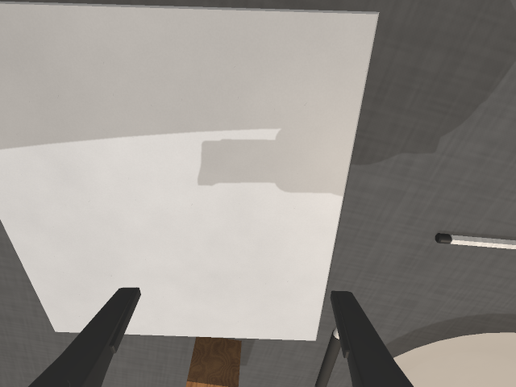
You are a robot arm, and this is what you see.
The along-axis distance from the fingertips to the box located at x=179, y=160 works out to 6.4 centimetres.
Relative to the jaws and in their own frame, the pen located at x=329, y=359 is 7.2 centimetres to the right, 18.1 centimetres down and 8.4 centimetres forward.
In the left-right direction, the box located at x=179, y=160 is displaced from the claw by 3.3 centimetres to the left.
